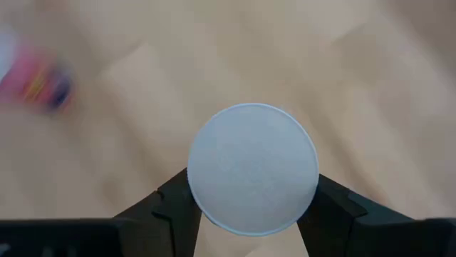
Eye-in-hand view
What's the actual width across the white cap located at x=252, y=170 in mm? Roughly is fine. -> 44
